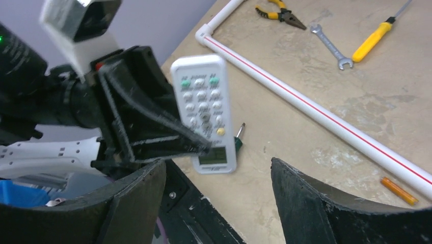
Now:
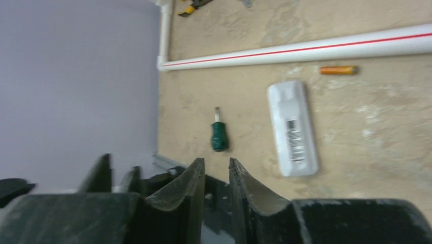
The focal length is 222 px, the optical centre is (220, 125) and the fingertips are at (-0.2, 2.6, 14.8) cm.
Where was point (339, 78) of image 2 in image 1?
[393, 197]
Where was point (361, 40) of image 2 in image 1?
out of view
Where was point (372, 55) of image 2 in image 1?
out of view
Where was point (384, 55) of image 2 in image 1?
out of view
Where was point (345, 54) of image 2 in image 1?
[414, 183]
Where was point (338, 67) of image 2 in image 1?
[401, 189]
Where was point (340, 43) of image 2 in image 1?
[418, 173]
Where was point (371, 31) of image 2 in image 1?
out of view
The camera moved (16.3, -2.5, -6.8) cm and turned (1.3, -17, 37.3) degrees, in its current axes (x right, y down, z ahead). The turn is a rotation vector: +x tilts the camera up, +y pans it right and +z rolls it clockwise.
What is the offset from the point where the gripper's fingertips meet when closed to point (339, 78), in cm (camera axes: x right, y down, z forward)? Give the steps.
Match in image 1: (393, 197)
Lens distortion: small
Corrected for the turn = (393, 197) rotated by (-1.3, 17, -37.3) degrees = (549, 38)
Shift in x = 549 - 339 = 210 px
Pixels from centre = 549 - 220 = 329 px
Depth = (focal length * move right - pixels from centre * move ahead) / shift = (222 * 16.3 - 329 * (-6.8)) / 210 = (3618.6 - (-2237.2)) / 210 = 5855.8 / 210 = 27.9 cm
Right of the camera = (x - centre x) * depth / focal length = (339 - 220) * 27.9 / 222 = 15.0 cm
Down from the camera = (y - centre y) * depth / focal length = (78 - 125) * 27.9 / 222 = -5.9 cm
Offset = (right, down, depth) - fingertips = (15.0, -5.9, 27.9) - (-0.2, 2.6, 14.8) = (15.2, -8.5, 13.1) cm
Between the fingers? no
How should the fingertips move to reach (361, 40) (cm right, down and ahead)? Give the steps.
Match in image 1: out of view, so can't triangulate
Depth by eye ≈ 22.9 cm
Right of the camera ≈ 14.8 cm
Down from the camera ≈ -8.9 cm
Offset = (right, down, depth) - fingertips = (14.8, -8.9, 22.9) - (-0.2, 2.6, 14.8) = (15.0, -11.5, 8.1) cm
Between the fingers? no
